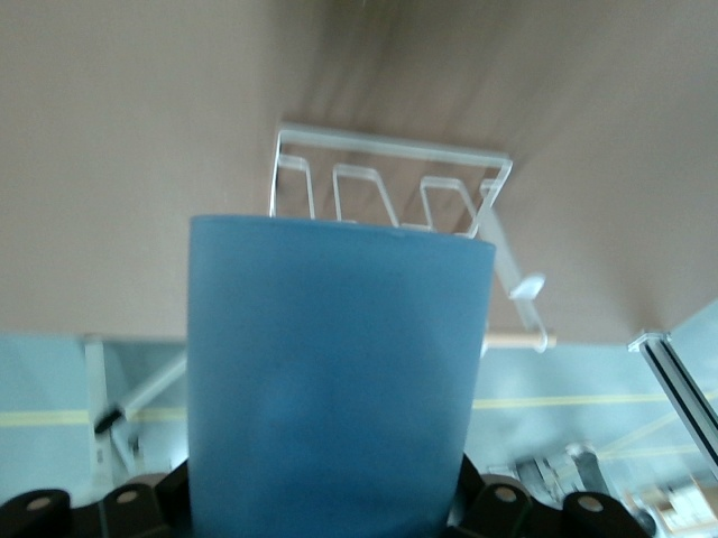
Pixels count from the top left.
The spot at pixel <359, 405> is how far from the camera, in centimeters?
8.1 centimeters from the camera.
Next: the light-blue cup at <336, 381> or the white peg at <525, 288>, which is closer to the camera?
The closer one is the light-blue cup.
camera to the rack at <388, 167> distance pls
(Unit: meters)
0.418 meters from the camera.
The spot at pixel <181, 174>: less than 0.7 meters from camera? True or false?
true
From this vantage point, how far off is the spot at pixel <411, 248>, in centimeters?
About 8.0 centimeters.
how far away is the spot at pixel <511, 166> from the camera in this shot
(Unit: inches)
17.2 inches or so.
